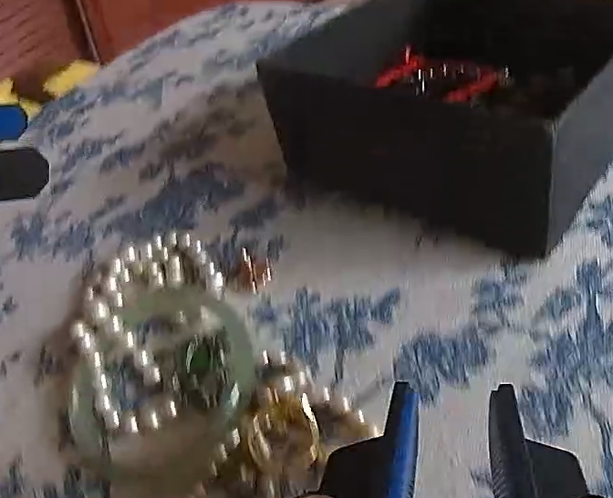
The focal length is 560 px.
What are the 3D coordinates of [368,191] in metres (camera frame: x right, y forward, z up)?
(0.024, 0.220, 0.022)

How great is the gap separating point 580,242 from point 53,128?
363mm

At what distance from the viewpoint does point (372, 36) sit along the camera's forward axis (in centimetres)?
25.9

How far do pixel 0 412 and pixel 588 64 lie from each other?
0.297 metres

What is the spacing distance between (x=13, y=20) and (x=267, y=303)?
894 millimetres

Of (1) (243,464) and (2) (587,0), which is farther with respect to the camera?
(2) (587,0)

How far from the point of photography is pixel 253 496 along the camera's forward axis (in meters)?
0.147

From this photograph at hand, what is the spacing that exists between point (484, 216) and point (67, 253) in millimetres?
195

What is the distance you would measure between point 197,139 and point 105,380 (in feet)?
0.516

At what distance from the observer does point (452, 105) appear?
0.162m

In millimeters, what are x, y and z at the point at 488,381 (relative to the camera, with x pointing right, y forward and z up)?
(52, 154, -39)

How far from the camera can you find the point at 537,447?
0.089 meters

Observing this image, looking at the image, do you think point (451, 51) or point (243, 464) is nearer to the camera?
point (243, 464)

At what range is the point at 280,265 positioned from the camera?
0.213 m

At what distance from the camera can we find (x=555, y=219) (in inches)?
6.62

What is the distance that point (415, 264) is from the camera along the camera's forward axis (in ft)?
0.641

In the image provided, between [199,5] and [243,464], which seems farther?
[199,5]

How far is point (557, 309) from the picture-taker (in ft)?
0.540

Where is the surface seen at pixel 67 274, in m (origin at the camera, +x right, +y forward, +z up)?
(-0.113, 0.246, -0.011)

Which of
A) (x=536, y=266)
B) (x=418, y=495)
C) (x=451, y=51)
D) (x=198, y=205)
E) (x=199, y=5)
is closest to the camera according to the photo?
(x=418, y=495)

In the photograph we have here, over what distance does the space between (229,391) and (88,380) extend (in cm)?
6.3

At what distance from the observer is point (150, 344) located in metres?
0.201

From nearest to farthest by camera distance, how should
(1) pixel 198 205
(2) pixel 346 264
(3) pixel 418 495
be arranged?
1. (3) pixel 418 495
2. (2) pixel 346 264
3. (1) pixel 198 205
